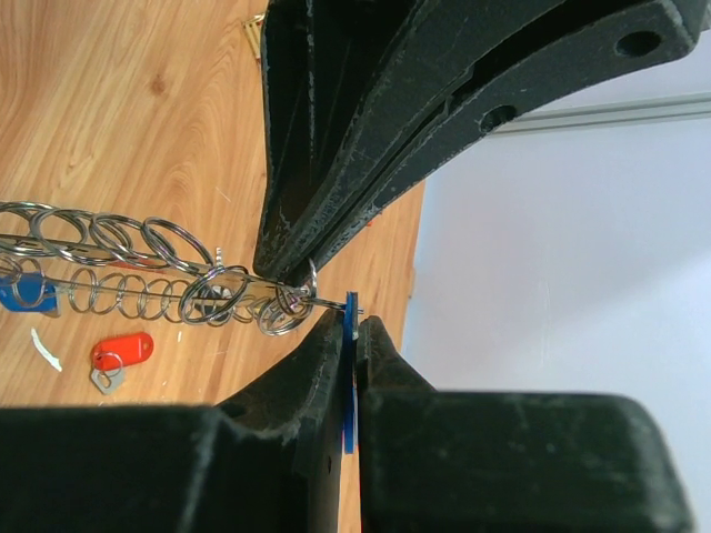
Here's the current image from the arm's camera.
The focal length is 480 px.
Depth check: is the surface at 120,480 in front of the surface at 686,193 from the camera's point of view?
yes
please estimate depth for the surface at 292,23
Relative to the camera, the surface at 292,23 sits at a depth of 13.3cm.
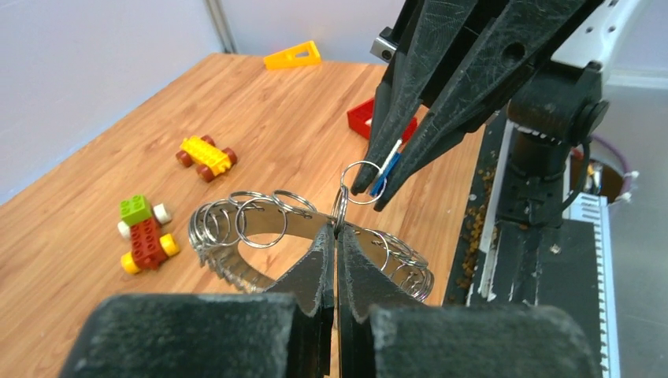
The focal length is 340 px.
Depth check: is the surface at 158,134 in front of the surface at 66,264 from the camera's point of view?
no
please estimate depth for the surface at 223,83
Relative to the camera, the surface at 223,83 sits at a depth of 76.1cm.
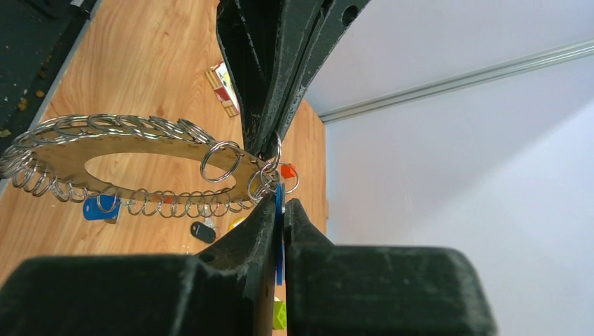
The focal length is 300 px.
Depth check: is the surface at 445,297 in front of the surface at 445,99 from the camera's point of view?
yes
please estimate depth for the surface at 197,269
Relative to the camera, the surface at 197,269 sits at a depth of 3.7cm.
